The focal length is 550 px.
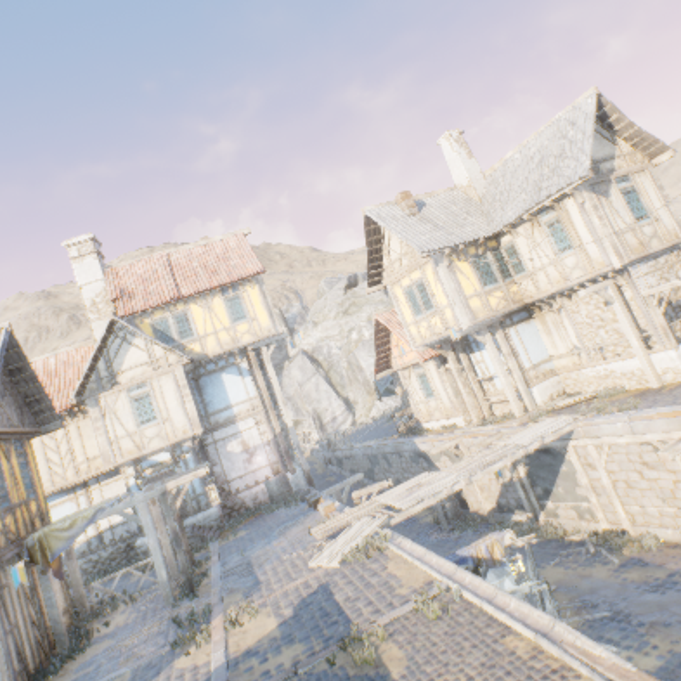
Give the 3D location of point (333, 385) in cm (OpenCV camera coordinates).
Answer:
(-76, 458, 6308)

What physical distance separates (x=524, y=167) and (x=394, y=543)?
586 inches

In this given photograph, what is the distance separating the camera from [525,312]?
22494 millimetres

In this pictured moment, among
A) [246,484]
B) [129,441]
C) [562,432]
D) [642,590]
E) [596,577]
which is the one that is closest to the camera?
[642,590]

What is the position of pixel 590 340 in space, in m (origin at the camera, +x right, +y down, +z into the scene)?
(9.15, -0.12, 20.49)

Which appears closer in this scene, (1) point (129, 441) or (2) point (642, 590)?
(2) point (642, 590)

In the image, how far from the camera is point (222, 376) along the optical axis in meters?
26.0

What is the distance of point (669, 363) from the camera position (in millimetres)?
17841

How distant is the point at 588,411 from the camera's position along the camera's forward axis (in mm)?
18192

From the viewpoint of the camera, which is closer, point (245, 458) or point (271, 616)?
point (271, 616)

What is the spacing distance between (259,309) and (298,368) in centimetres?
3839

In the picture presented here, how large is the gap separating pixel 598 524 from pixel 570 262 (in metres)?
8.40

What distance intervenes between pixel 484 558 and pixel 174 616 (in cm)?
810

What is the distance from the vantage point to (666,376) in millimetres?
18129

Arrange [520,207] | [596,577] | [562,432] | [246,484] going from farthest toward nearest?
[246,484] > [520,207] > [562,432] > [596,577]

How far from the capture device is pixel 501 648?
7.82 meters

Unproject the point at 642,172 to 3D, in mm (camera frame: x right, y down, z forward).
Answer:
(10884, -6119, 19274)

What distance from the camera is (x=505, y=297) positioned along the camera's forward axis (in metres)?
21.5

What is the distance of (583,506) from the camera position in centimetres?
1844

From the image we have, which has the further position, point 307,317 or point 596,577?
point 307,317

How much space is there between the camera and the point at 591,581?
15.6 metres

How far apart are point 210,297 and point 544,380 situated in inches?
587

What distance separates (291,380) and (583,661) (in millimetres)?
57872
